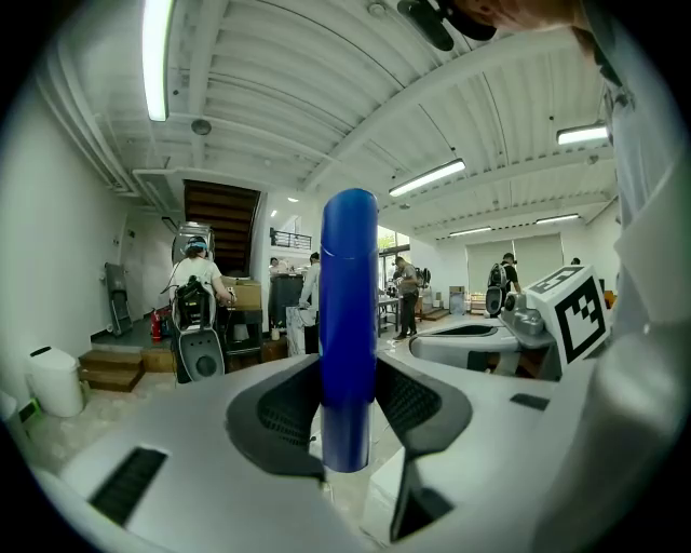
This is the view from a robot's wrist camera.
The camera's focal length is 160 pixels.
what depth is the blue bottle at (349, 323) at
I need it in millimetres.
Close to 69mm.
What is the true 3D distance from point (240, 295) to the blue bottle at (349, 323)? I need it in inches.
I get 93.3in.
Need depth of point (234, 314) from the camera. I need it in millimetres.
It's roughly 1548mm from the lens.
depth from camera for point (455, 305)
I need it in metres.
Close to 4.917m.
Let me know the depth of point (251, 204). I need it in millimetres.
About 2611mm.
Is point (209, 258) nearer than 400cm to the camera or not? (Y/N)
Y
